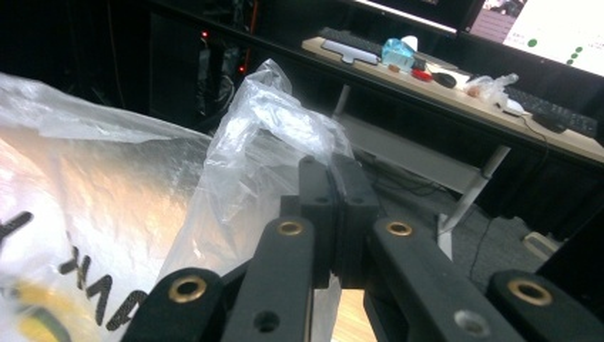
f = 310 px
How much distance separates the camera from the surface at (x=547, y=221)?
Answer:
Seen from the camera, the surface at (x=547, y=221) lies at a depth of 5.7 feet.
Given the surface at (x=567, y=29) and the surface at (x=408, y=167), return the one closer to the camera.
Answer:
From the camera's viewpoint, the closer of the surface at (x=567, y=29) and the surface at (x=408, y=167) is the surface at (x=567, y=29).
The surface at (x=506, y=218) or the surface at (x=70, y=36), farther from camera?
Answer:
Between the surface at (x=506, y=218) and the surface at (x=70, y=36), the more distant from the lens is the surface at (x=506, y=218).
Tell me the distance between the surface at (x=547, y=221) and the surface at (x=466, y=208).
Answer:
The actual distance between the surface at (x=547, y=221) and the surface at (x=466, y=208) is close to 2.2 feet.
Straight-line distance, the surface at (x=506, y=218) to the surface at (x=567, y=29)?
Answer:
A string stretched from the surface at (x=506, y=218) to the surface at (x=567, y=29) would measure 3.8 feet.
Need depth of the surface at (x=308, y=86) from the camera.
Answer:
From where the picture was taken, the surface at (x=308, y=86) is about 5.3 feet away.
